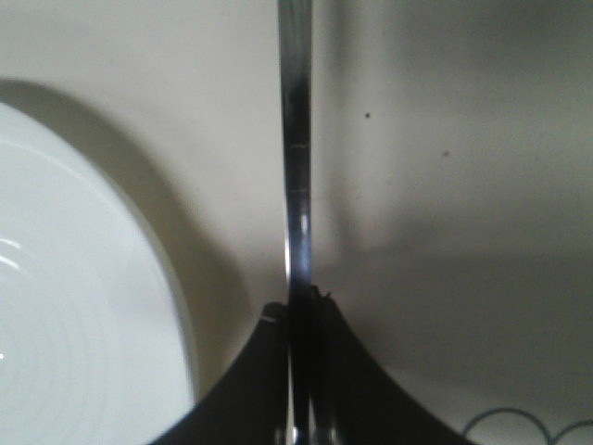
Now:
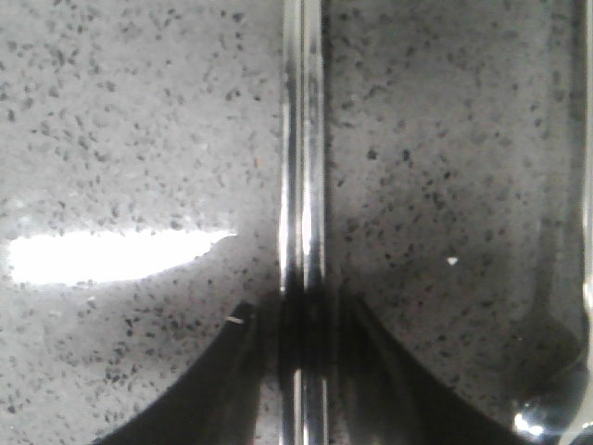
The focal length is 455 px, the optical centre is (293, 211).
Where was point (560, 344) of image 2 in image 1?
out of view
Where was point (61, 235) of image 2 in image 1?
out of view
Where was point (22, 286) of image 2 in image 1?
out of view
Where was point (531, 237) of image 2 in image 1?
out of view
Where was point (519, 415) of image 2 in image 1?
out of view
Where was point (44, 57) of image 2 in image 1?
out of view
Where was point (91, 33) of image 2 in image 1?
out of view
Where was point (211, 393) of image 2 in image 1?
on the gripper
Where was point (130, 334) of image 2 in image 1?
out of view
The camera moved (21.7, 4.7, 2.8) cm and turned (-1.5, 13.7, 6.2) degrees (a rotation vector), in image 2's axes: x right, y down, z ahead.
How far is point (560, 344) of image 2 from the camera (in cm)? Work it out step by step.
In image 1: out of view, so can't triangulate
Depth by eye: about 12.7 cm
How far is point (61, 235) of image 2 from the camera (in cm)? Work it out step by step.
In image 1: out of view, so can't triangulate
Depth by eye: about 12.0 cm
